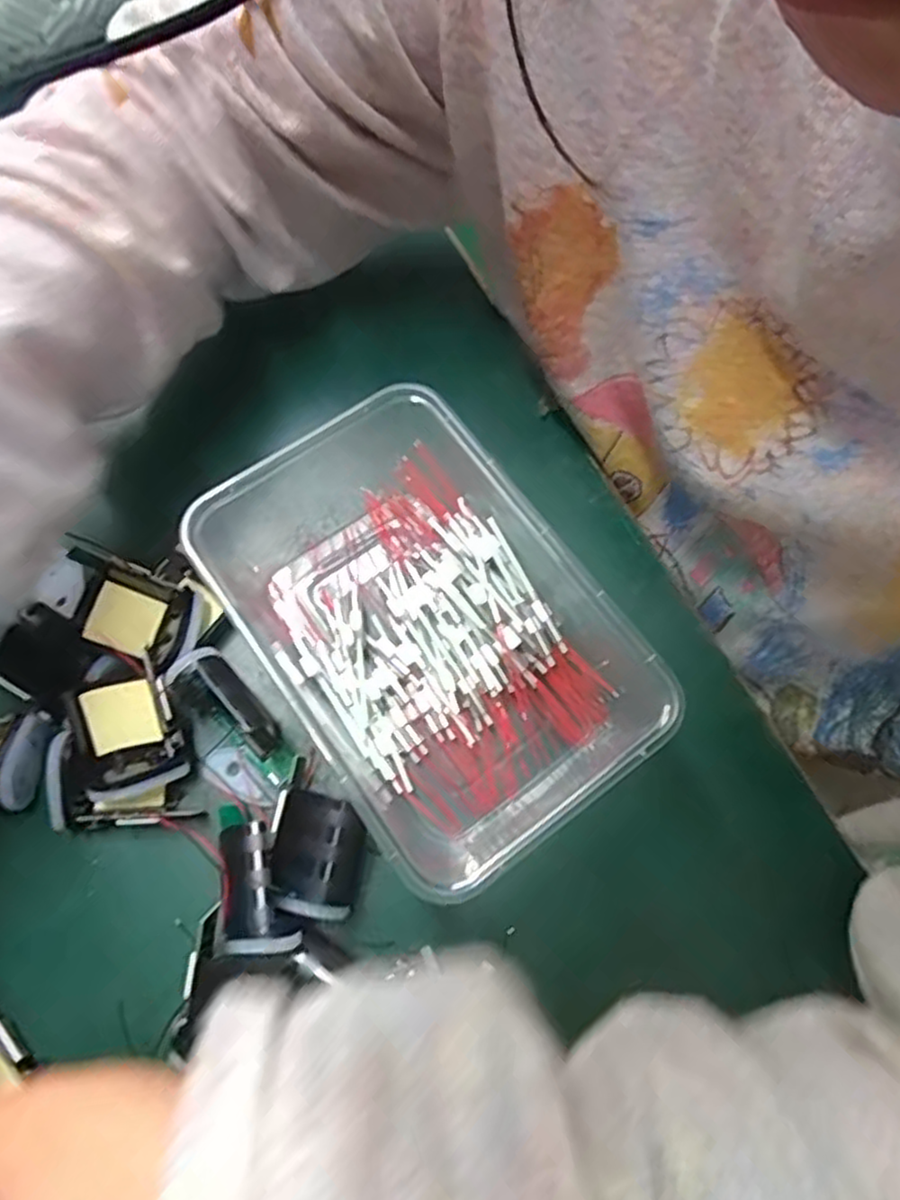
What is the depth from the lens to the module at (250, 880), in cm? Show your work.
Opposite edges: (257, 820), (257, 956)
Physical size across the view ≈ 4.8 cm
Size in pixels = 956 − 820 = 136 px
Focal length ≈ 720 px
Distance = focal length × physical size / size in pixels = 720 × 4.8 / 136 = 25.4 cm
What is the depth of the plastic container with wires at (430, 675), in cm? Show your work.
Opposite edges: (288, 447), (568, 820)
Physical size across the view ≈ 18.1 cm
Size in pixels = √((568 − 288)² + (820 − 447)²) = 466 px
Distance = focal length × physical size / size in pixels = 720 × 18.1 / 466 = 28.0 cm
